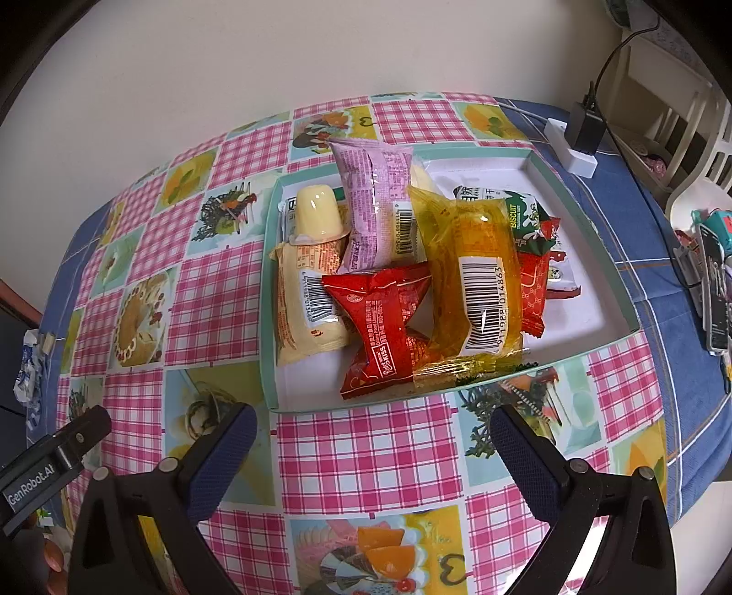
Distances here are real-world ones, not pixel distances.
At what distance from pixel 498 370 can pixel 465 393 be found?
3.3cm

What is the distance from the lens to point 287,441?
0.584ft

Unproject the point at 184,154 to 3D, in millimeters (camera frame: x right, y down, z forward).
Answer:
(-340, -306, 360)

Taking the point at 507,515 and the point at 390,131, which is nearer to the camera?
the point at 507,515

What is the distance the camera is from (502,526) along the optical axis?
13.6cm

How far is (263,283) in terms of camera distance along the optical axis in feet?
0.642

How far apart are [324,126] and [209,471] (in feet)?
1.347

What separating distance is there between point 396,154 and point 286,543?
0.913 feet

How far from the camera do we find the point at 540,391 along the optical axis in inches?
6.75

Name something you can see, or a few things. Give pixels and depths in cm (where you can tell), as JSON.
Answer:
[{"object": "jelly cup", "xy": [318, 218], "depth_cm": 17.9}, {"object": "pink packet", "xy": [375, 206], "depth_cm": 16.7}, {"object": "yellow packet", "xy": [481, 284], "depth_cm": 12.2}, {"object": "black plug", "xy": [579, 142], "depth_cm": 22.6}, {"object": "green biscuit packet", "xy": [522, 220], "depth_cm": 15.7}, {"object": "phone", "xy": [714, 289]}]

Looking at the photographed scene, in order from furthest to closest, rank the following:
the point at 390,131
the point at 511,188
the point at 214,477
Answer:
1. the point at 390,131
2. the point at 511,188
3. the point at 214,477

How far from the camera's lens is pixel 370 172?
6.27 inches

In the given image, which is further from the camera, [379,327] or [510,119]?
[510,119]

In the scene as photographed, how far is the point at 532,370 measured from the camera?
15.0 cm

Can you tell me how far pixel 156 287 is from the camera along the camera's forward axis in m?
0.252

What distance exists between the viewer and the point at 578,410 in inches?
6.32

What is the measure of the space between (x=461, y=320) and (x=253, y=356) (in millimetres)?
159

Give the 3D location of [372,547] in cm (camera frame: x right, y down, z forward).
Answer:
(0.1, 14.7, 14.1)
